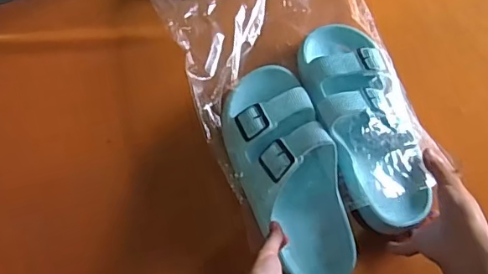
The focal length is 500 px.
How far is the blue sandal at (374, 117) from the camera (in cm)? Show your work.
Endpoints: (328, 25), (409, 231)
True span: about 24.5 cm
Span in the image = sqrt((409 - 328)^2 + (231 - 25)^2) = 221 px
Depth = focal length * true span / span in the image = 500 * 24.5 / 221 = 55.4 cm
